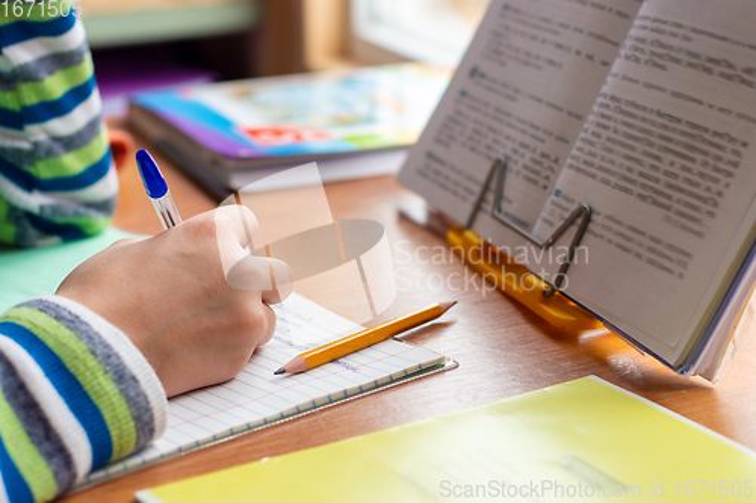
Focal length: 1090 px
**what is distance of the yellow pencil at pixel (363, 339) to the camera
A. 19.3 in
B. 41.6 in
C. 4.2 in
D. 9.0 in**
A

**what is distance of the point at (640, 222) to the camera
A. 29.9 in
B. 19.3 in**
B

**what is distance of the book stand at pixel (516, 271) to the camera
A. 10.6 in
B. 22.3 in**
B

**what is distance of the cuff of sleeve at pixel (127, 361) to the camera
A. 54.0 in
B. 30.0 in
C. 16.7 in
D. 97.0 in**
C

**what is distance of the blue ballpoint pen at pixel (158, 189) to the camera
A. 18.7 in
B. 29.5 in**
A

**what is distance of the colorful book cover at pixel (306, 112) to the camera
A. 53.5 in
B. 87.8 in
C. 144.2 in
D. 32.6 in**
D

